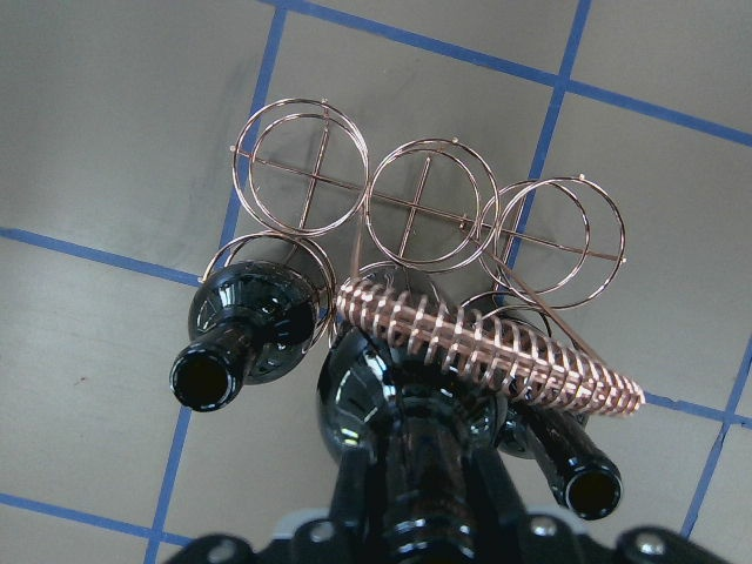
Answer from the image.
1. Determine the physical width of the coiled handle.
around 2.0 cm
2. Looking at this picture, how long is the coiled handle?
around 9.3 cm
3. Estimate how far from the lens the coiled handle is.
around 15.2 cm
